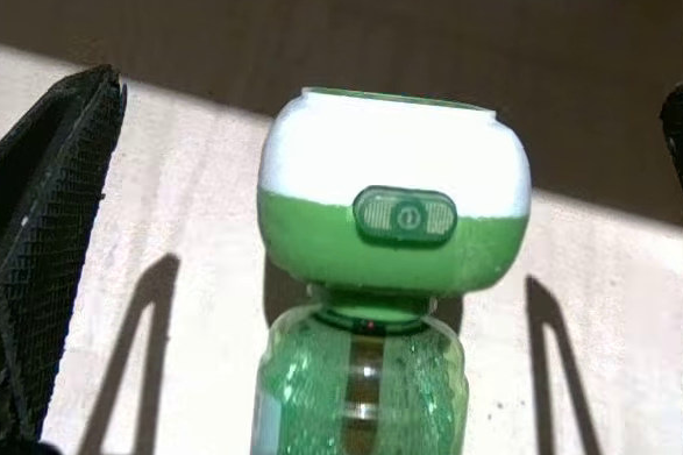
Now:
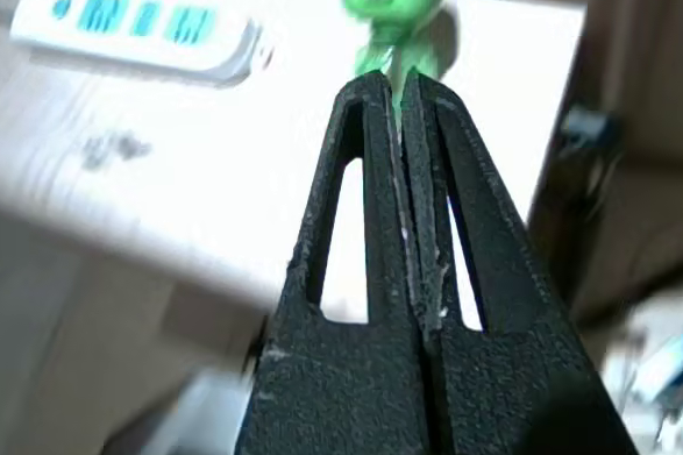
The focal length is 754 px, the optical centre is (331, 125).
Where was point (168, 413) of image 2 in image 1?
out of view
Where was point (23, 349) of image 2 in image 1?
out of view
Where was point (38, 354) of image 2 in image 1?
out of view
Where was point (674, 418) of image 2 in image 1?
out of view
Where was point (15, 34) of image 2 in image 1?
out of view
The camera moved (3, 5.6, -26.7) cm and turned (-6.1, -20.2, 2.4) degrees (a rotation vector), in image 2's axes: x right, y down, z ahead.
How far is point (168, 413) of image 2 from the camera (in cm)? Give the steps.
In image 1: out of view, so can't triangulate
Estimated depth ≈ 92.0 cm
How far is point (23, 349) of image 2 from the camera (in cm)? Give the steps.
In image 1: out of view, so can't triangulate
Estimated depth ≈ 120.6 cm
